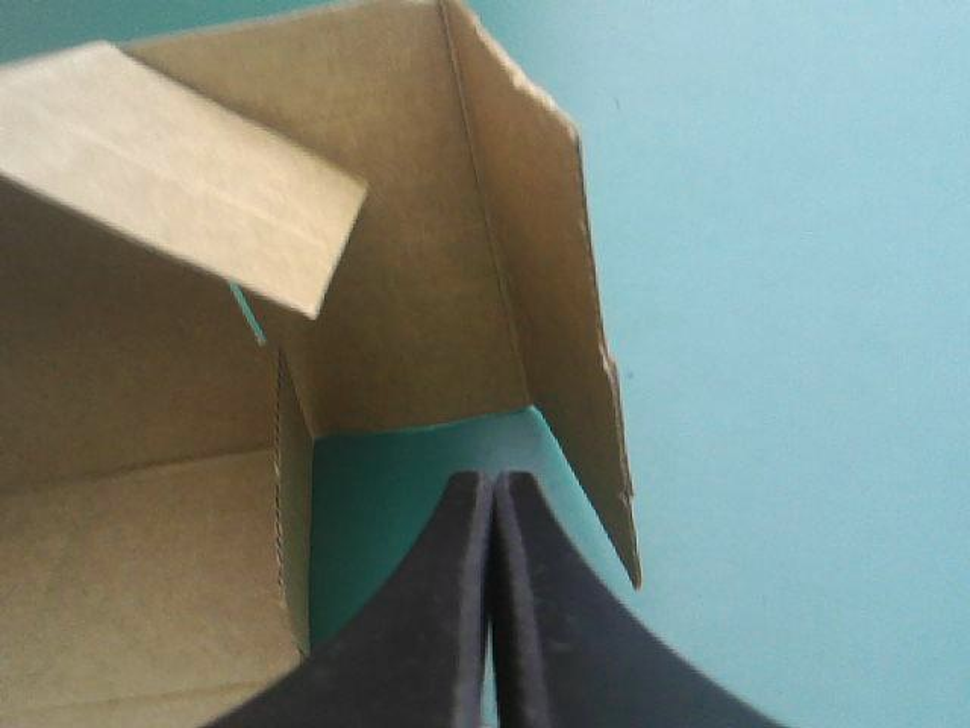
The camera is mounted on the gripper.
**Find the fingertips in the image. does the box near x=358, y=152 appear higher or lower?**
higher

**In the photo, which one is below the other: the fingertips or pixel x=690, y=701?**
pixel x=690, y=701

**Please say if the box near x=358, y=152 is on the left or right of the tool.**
left

